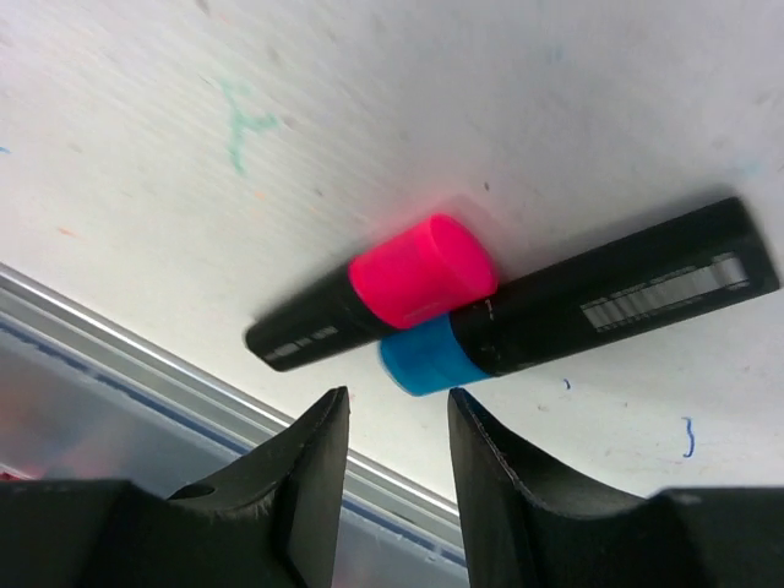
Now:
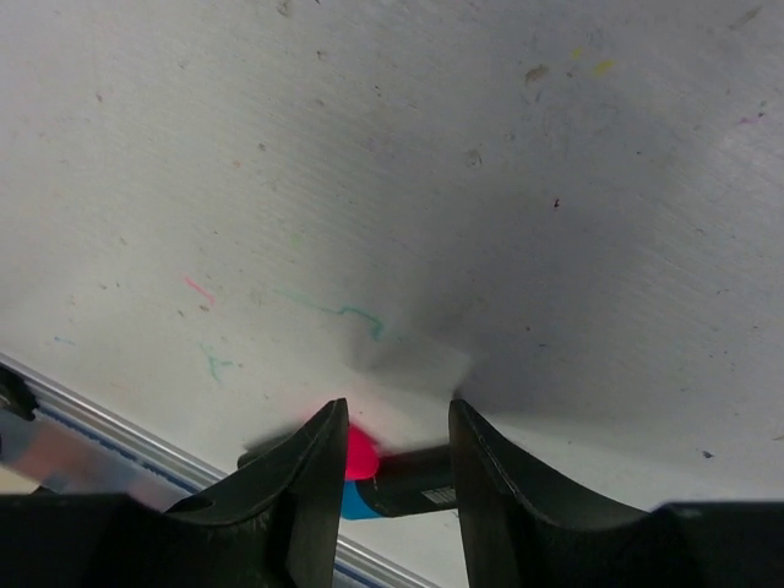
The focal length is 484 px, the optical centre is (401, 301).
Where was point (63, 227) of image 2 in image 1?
out of view
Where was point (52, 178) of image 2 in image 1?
out of view
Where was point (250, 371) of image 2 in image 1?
[305, 134]
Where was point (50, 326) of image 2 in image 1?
out of view
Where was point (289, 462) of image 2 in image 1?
on the gripper
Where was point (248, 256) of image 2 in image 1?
out of view
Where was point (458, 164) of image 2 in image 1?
out of view
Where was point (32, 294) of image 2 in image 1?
out of view
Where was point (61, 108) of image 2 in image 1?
out of view
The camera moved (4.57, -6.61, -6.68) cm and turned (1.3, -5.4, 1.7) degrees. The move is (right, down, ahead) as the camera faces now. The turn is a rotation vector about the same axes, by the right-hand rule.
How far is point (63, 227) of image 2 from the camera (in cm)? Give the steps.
In image 1: out of view, so can't triangulate
Estimated depth ≈ 16.3 cm
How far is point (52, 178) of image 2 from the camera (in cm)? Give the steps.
In image 1: out of view, so can't triangulate
Estimated depth ≈ 14.4 cm
